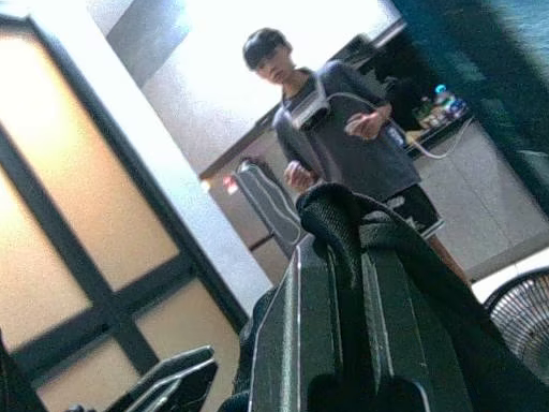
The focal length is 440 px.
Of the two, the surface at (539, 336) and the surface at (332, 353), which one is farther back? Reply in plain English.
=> It would be the surface at (539, 336).
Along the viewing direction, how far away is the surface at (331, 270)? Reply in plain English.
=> I'd estimate 3.4 in.
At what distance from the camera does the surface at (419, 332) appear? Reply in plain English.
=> Somewhere near 2.9 in.
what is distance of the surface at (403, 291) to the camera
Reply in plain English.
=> That's 3.2 in.
